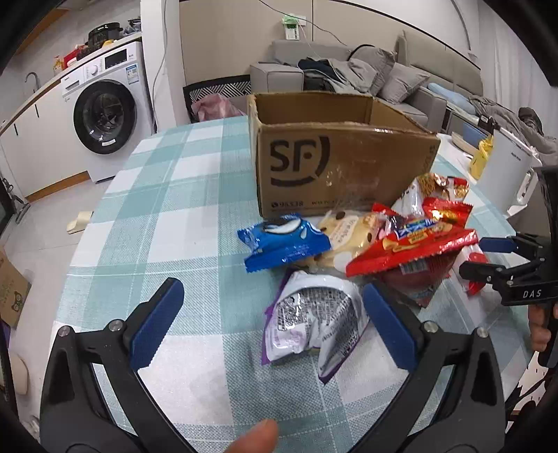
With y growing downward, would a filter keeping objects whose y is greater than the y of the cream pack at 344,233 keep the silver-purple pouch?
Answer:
yes
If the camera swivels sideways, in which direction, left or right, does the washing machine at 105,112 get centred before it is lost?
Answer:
left
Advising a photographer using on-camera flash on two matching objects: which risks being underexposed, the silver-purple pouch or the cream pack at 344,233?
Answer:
the cream pack
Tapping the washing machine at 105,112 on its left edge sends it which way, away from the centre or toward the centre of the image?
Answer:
toward the centre
